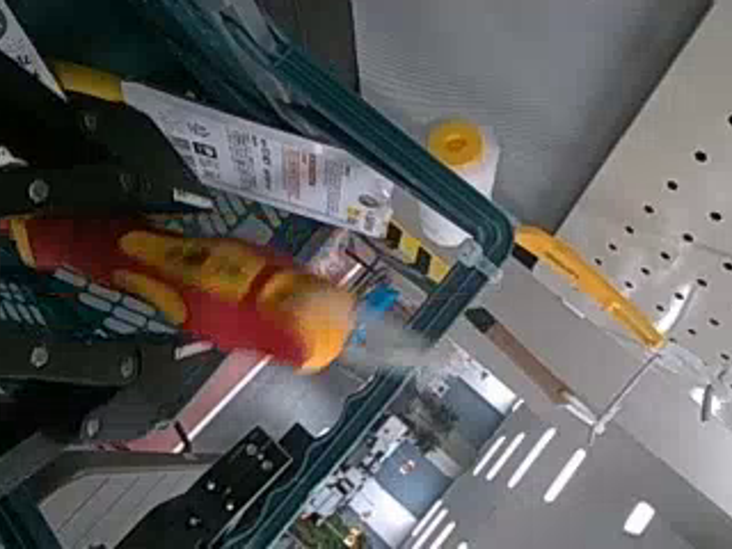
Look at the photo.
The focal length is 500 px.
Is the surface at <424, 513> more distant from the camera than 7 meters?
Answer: No
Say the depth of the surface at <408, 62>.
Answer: From where the picture was taken, the surface at <408, 62> is about 0.435 meters away.
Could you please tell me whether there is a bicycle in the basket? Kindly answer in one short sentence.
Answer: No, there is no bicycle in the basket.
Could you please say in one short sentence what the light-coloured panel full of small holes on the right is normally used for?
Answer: A perforated panel like that is normally used for hanging items on hooks for storage or display.
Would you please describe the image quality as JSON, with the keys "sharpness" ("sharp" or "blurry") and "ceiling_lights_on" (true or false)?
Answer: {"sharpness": "blurry", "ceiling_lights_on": true}
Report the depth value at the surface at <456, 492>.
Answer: The distance from the camera to the surface at <456, 492> is 3.287 meters.
